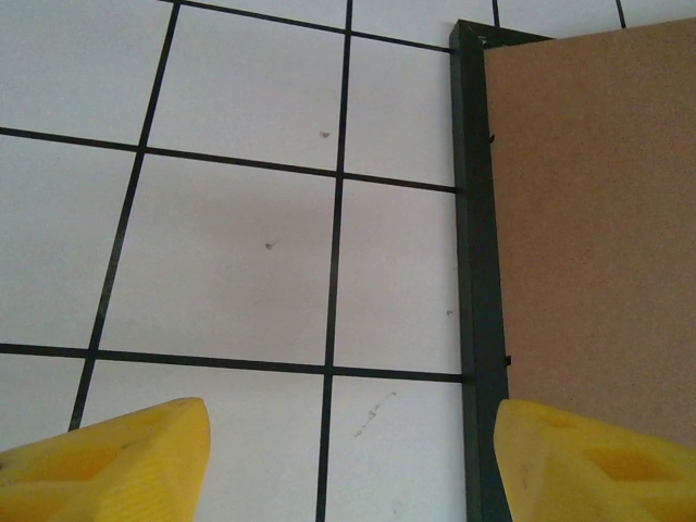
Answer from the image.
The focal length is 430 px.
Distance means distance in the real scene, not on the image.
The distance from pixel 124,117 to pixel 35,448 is 0.189 m.
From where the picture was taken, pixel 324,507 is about 0.174 m away.
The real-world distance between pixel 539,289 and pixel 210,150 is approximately 0.183 m.
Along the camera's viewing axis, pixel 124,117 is 0.215 m out.
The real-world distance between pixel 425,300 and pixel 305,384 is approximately 0.070 m.
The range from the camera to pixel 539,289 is 0.221 m.
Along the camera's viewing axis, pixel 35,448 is 0.069 m out.
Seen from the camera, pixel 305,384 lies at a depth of 0.188 m.
